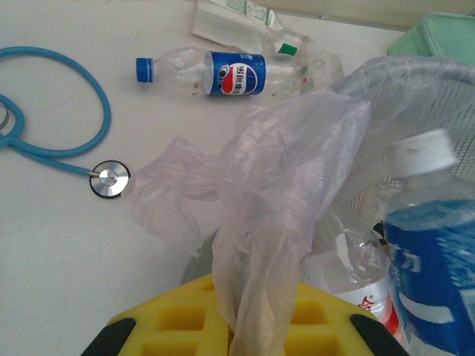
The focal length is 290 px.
Input: Which side of the blue stethoscope is the midpoint between the blue-capped bottle @ (x=190, y=70) and the blue stethoscope, left or right?
Output: right
Input: In an upside-down mirrored copy of this picture, flipped only top to bottom, which half holds the blue stethoscope: left or right?
Output: left
